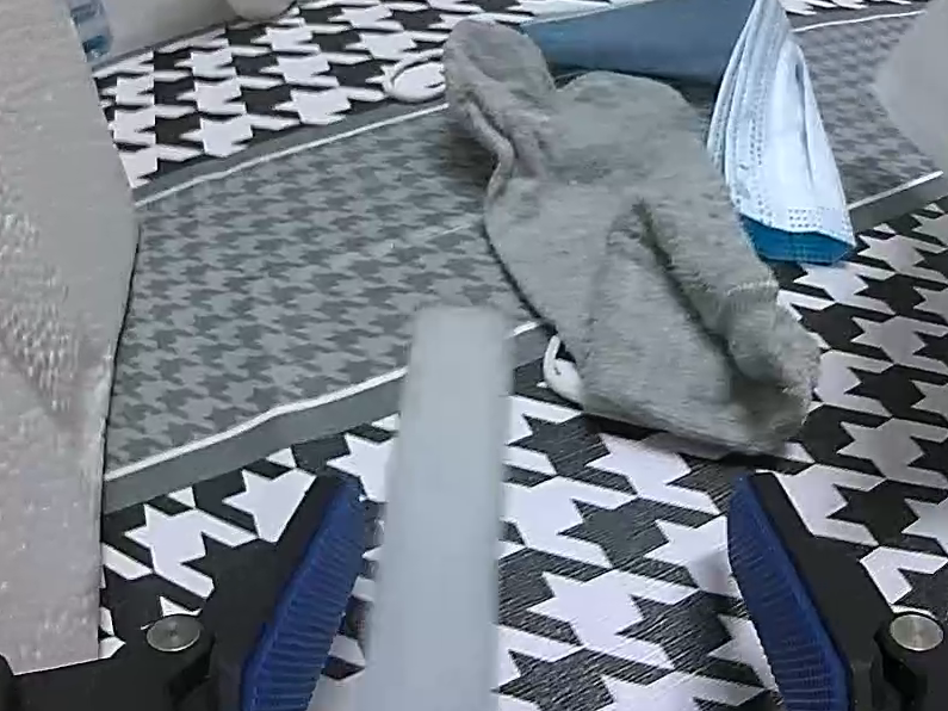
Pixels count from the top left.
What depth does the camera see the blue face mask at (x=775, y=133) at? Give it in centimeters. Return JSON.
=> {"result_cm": 19.8}
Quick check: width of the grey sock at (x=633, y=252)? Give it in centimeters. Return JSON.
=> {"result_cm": 5.7}
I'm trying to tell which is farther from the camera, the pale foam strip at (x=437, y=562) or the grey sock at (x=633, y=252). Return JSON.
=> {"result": "grey sock"}
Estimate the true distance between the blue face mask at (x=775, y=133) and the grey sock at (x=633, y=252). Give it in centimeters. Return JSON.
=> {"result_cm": 6.6}
